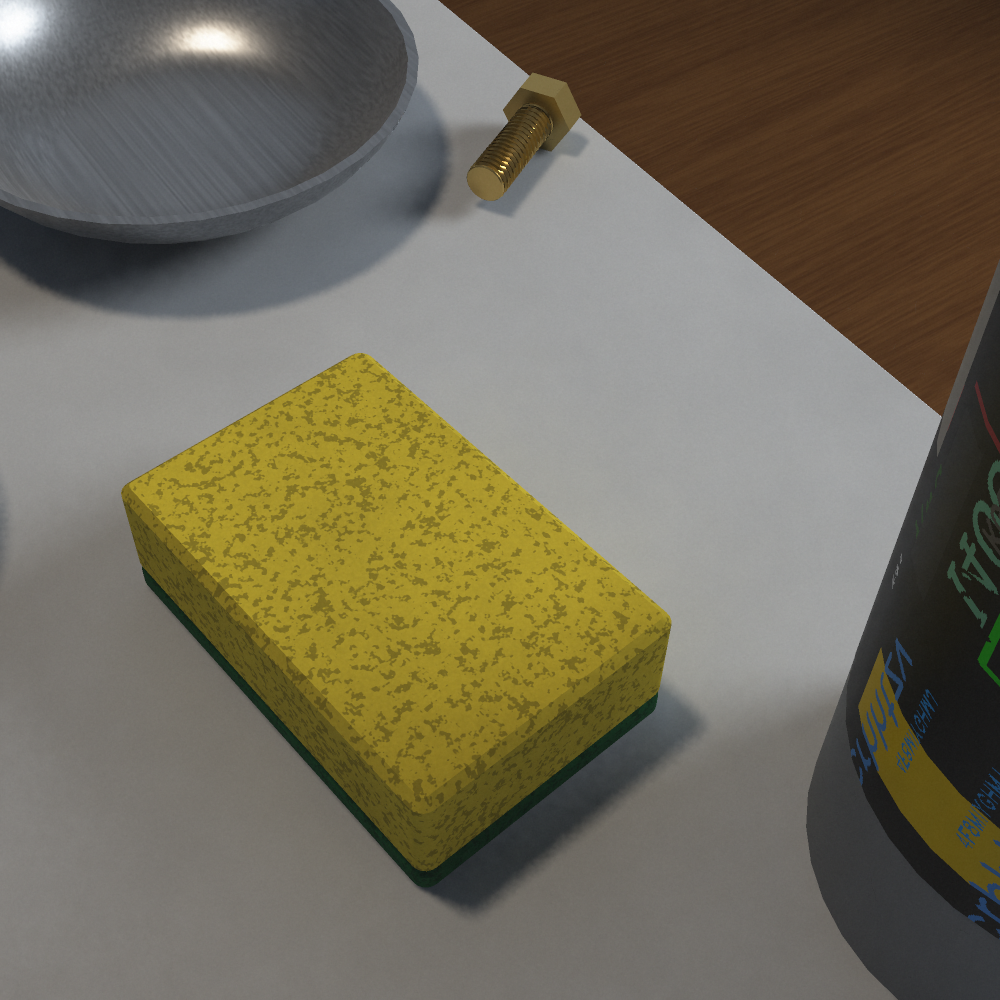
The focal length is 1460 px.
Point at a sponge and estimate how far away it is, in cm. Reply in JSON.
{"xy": [398, 610], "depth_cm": 28.3}
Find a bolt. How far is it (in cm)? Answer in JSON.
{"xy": [524, 134], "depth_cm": 41.3}
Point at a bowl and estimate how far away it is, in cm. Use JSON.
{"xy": [192, 110], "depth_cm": 43.4}
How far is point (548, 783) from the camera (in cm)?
29.0
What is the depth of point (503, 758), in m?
0.266
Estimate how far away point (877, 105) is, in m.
1.642
